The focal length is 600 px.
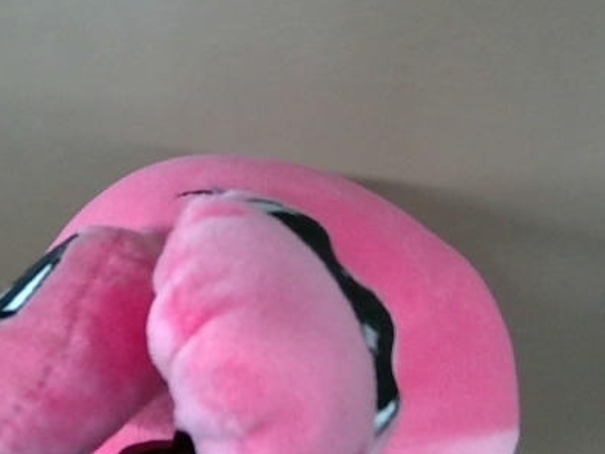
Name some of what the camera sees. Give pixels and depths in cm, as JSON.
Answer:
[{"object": "bright pink plush toy", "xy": [434, 297], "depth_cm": 19.6}]

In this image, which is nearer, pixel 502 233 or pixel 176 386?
pixel 176 386

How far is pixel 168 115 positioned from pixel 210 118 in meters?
0.02

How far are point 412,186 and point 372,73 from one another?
0.06 meters

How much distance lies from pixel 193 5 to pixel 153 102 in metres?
0.05

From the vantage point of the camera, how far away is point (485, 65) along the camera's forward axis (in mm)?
273

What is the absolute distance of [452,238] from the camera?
29.3 cm

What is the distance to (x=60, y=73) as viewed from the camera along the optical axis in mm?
305

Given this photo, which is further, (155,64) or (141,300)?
(155,64)

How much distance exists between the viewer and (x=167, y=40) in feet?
0.96

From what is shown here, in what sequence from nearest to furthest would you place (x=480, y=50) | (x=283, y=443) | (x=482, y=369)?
1. (x=283, y=443)
2. (x=482, y=369)
3. (x=480, y=50)

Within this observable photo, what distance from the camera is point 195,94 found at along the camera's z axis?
11.69 inches

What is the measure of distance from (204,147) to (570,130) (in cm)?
17.5

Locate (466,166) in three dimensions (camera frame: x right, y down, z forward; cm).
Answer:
(7.8, -2.9, 28.5)

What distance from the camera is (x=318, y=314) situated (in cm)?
10.9

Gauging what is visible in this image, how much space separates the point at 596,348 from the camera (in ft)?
0.97

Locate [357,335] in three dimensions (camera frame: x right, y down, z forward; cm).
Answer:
(1.0, 2.0, 11.2)

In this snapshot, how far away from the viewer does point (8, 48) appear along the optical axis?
30.7 centimetres
